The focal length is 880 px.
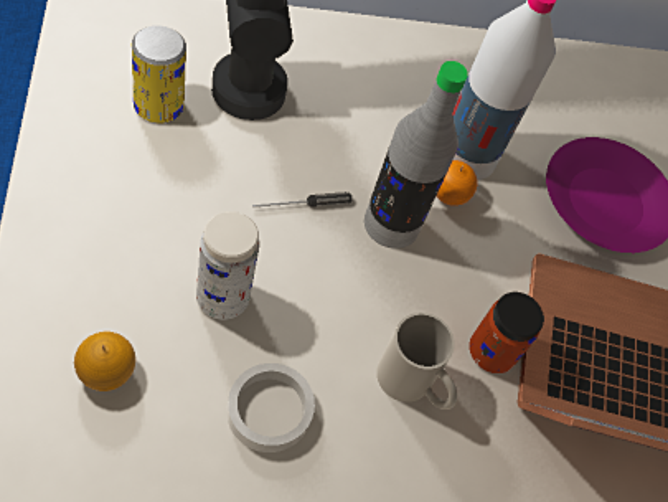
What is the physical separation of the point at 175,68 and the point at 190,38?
0.615ft

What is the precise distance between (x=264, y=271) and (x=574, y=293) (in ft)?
1.331

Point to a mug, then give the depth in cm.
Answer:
[424, 349], 105.6 cm

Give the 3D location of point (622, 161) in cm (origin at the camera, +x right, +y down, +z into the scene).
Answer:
(42.8, -13.3, 128.0)

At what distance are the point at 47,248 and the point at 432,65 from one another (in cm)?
62.1

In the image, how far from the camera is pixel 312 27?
1330 millimetres

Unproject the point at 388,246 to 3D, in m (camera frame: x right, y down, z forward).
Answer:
(0.071, -0.005, 1.148)

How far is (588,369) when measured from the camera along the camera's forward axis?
1091mm

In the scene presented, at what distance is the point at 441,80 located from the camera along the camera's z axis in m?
0.915

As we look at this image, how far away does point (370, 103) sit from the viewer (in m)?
1.272

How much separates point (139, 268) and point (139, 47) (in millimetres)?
271

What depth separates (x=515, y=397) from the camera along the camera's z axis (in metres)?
1.070

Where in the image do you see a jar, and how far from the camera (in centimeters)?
[507, 332], 99.7 centimeters

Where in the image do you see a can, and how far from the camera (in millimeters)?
[159, 73], 1102 millimeters

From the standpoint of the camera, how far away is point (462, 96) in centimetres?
113.9

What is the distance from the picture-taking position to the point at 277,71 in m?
1.226

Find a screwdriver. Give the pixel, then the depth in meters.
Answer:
(320,200), 1.151 meters

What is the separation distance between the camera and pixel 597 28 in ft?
4.996
